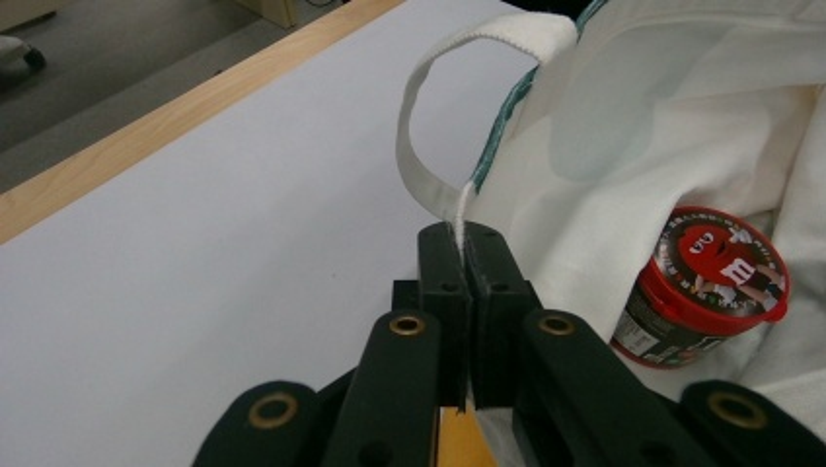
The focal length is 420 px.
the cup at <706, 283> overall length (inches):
3.4
